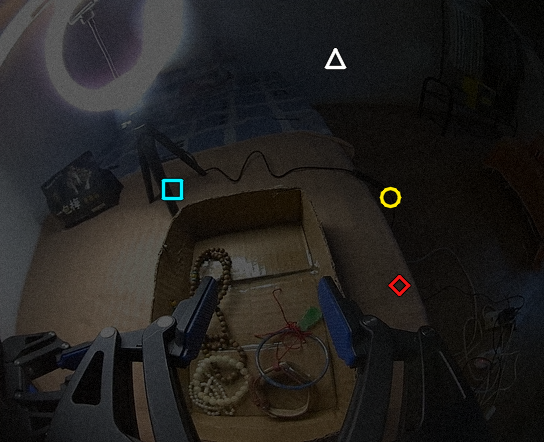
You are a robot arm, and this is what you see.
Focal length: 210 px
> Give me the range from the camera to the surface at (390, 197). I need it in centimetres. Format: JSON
{"value_cm": 72.4}
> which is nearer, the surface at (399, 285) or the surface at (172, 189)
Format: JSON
{"value": "surface at (399, 285)"}
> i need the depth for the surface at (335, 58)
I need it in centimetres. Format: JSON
{"value_cm": 108.9}
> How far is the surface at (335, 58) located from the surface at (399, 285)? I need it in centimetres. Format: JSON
{"value_cm": 158.1}
